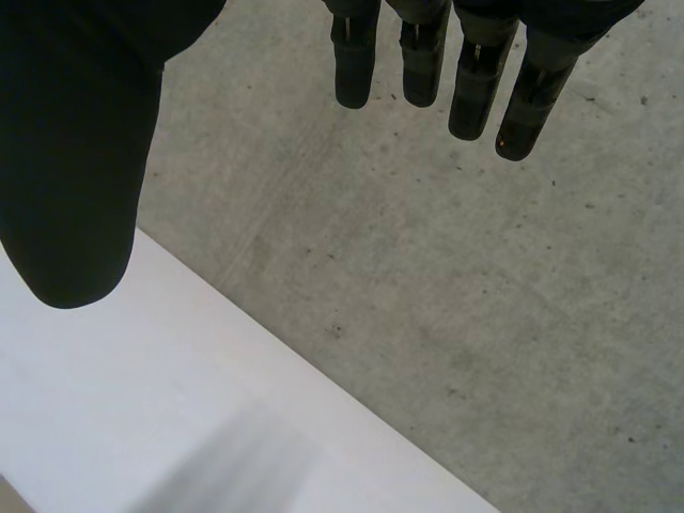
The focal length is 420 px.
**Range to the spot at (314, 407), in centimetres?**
Approximately 59.6 cm

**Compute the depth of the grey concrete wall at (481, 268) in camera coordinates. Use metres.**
Approximately 0.629 m

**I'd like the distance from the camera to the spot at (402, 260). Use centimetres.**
Approximately 65.6 cm

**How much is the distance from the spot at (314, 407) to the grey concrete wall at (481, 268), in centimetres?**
Approximately 31.7 cm

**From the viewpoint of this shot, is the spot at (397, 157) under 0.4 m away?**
Nope

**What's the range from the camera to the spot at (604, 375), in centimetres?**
Approximately 59.7 cm

